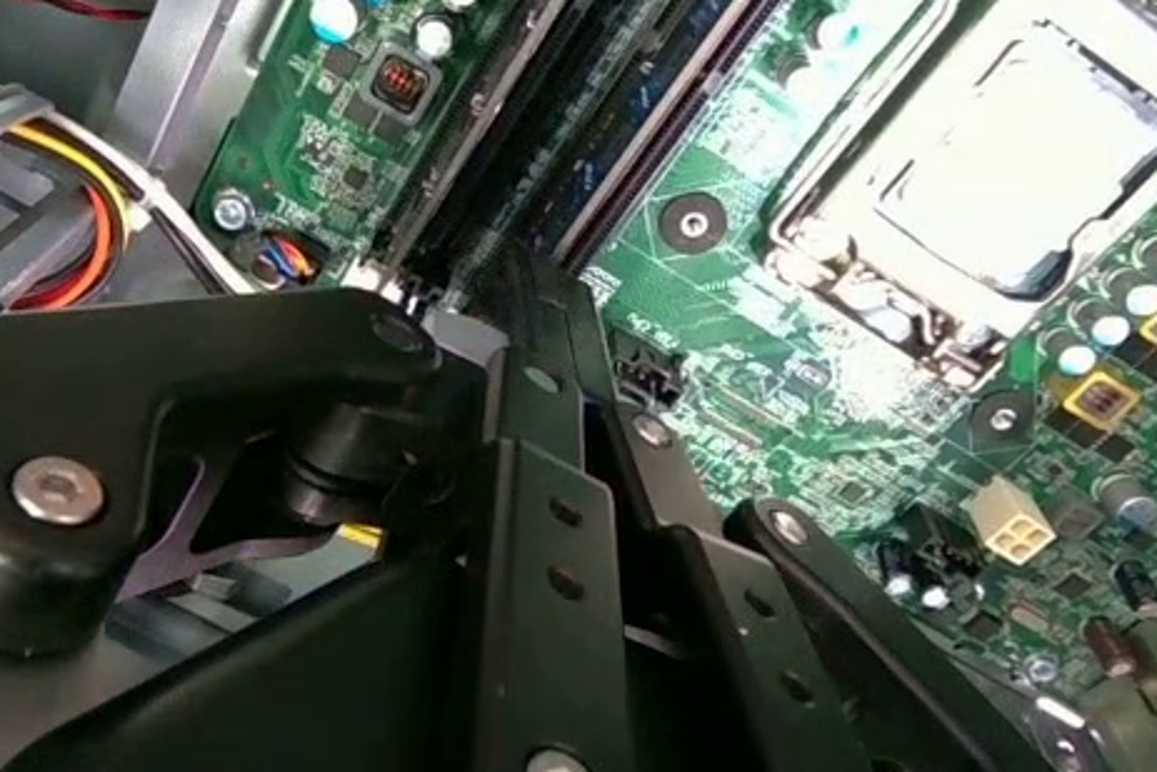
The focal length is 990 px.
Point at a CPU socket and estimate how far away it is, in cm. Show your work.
Pixel: (1040, 106)
Edges: (878, 61), (1131, 226)
Apparent size = √((1131 - 878)² + (226 - 61)²) = 302 px
Real size ≈ 5.3 cm
Distance from the camera = focal length · real size / apparent size = 990 · 5.3 / 302 = 17.4 cm
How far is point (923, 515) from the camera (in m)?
0.203
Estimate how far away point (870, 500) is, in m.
0.208
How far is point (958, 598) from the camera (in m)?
0.218
